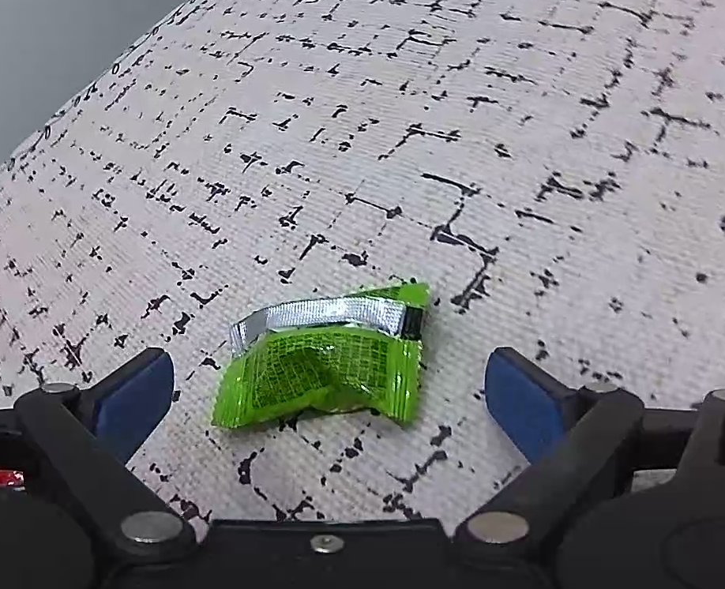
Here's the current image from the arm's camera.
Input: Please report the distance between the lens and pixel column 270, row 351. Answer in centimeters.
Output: 17.2
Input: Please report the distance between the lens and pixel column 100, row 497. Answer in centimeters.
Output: 6.3
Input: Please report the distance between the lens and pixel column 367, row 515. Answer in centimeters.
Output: 14.9
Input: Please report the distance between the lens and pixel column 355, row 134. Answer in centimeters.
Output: 24.4
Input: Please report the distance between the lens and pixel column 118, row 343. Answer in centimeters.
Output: 22.7
